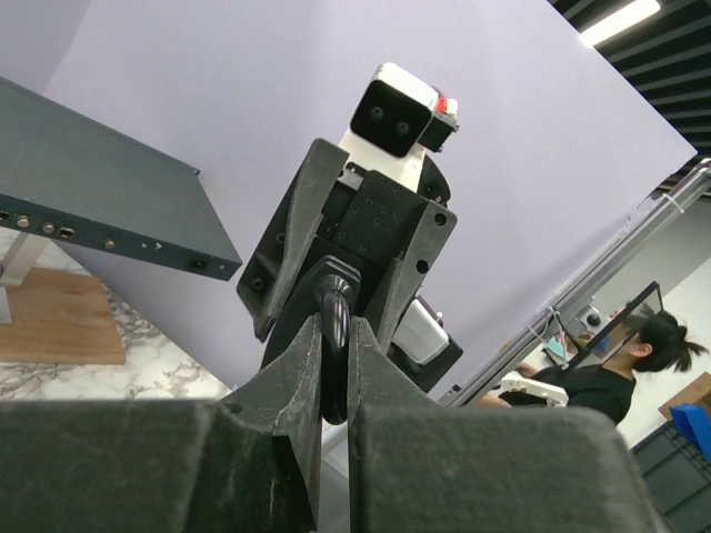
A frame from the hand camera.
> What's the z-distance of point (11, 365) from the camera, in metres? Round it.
0.64 m.
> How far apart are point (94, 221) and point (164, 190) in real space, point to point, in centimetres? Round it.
20 cm.
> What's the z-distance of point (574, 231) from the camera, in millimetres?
811 mm.
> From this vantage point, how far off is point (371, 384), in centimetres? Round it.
9 cm.
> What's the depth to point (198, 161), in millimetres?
859 mm.
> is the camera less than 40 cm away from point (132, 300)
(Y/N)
N.
